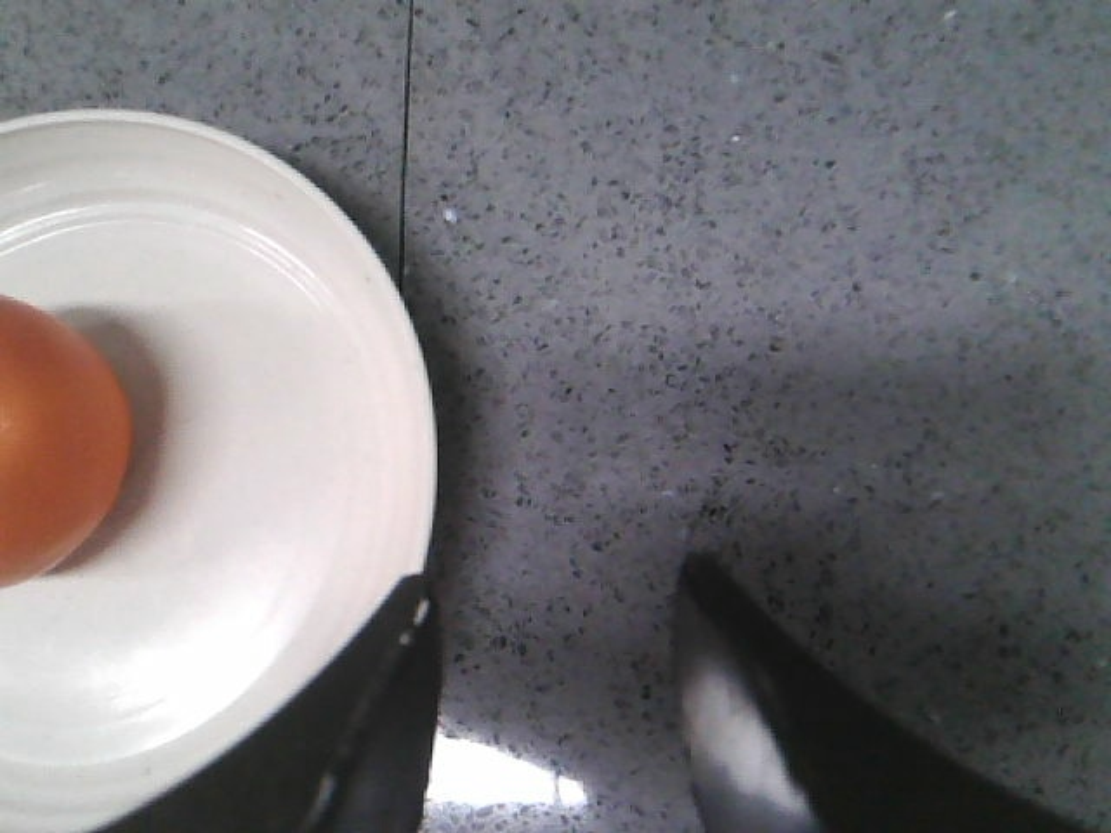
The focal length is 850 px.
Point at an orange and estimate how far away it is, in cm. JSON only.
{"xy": [52, 459], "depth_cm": 19.3}
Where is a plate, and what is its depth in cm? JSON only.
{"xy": [297, 436], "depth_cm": 23.1}
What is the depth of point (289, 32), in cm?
26.6
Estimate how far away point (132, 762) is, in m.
0.212
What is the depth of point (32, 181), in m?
0.241
